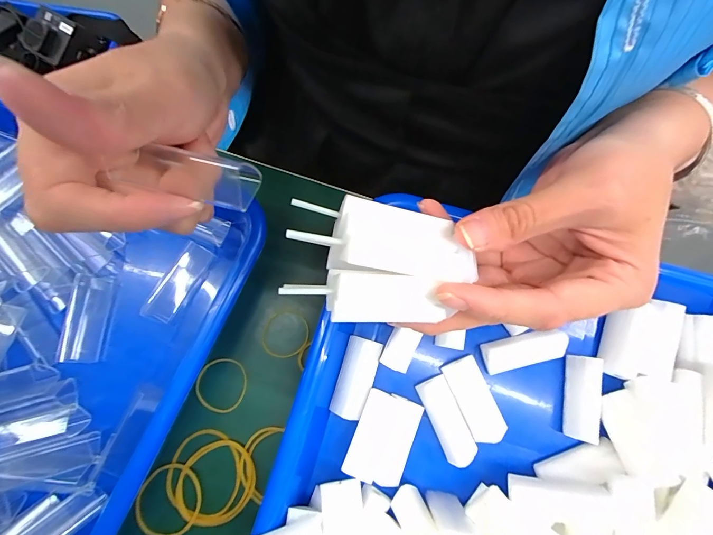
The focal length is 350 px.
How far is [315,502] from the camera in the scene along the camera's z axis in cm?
19.6

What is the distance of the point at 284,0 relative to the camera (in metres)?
0.168

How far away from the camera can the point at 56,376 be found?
0.215 meters

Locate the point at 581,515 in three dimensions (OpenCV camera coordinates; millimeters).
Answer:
(113, 124, 176)

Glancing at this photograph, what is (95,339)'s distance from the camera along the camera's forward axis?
22.2 cm

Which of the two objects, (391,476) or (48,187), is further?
(391,476)

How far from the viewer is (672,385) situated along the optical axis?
19.0cm

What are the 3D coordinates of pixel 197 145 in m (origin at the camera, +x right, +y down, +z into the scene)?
(-0.068, -0.052, 0.150)

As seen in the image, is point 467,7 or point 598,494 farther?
point 598,494

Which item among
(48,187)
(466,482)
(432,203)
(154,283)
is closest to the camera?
(48,187)

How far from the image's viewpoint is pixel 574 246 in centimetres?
16.2

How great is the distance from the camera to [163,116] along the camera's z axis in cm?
12.2

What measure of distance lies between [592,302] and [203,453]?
0.223m

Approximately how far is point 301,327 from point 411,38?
16.9 cm

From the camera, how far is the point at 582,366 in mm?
198

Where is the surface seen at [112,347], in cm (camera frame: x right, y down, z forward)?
(-15.6, 5.1, 22.3)

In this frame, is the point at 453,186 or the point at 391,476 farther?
the point at 453,186

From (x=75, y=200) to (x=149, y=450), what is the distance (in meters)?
0.142

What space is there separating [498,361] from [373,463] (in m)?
0.091

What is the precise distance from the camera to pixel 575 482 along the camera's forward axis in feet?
0.606

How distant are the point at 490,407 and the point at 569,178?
0.436 feet

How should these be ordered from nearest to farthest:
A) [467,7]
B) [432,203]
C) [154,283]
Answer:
[467,7], [432,203], [154,283]

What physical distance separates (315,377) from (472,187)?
16.2 cm
